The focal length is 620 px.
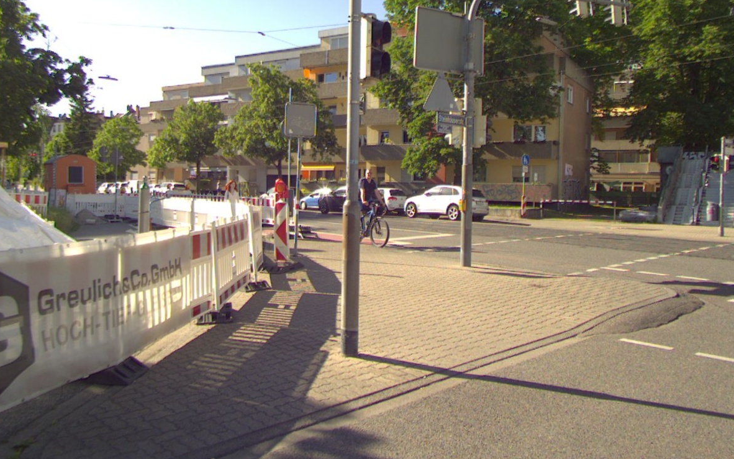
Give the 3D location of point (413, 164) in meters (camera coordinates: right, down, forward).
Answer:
(2.86, -4.02, 39.79)

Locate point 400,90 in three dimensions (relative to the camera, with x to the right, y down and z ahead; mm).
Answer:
(2315, -9347, 43124)

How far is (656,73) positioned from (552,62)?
67.1 ft

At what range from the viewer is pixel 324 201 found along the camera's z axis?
3316cm

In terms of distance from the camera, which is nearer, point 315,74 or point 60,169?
point 60,169

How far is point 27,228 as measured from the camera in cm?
1094

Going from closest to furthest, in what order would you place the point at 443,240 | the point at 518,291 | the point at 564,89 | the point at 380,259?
the point at 518,291 < the point at 380,259 < the point at 443,240 < the point at 564,89

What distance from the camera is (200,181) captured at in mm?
62346

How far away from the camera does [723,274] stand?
11.5 m

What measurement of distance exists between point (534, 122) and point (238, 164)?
116 ft

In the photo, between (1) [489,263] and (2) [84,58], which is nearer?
(1) [489,263]

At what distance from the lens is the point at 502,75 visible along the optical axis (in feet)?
123

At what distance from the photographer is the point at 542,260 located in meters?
13.1

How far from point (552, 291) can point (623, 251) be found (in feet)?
23.0

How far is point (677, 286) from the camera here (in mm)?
9741

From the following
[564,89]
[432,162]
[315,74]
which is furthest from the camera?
[315,74]

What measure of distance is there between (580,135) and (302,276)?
133 feet

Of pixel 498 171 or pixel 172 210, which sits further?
pixel 498 171

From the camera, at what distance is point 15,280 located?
3724mm

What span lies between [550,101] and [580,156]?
949 cm

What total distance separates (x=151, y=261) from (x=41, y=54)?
87.3 ft

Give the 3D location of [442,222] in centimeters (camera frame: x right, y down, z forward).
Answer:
(291, -28, 2481)

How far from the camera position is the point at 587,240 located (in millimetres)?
18015
